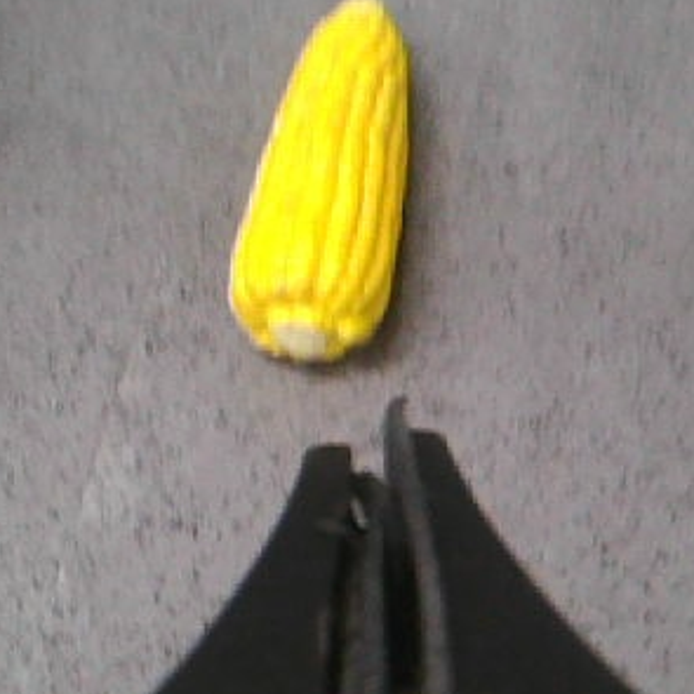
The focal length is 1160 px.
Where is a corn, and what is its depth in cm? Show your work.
Pixel: (321, 229)
Edge pixels: (260, 165), (404, 187)
Size in the image = √((404 - 260)² + (187 - 165)²) = 146 px
True size ≈ 4.9 cm
Depth = focal length · true size / size in the image = 1160 · 4.9 / 146 = 38.9 cm
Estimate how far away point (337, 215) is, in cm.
36.5
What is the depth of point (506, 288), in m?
0.400
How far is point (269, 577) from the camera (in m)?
0.087
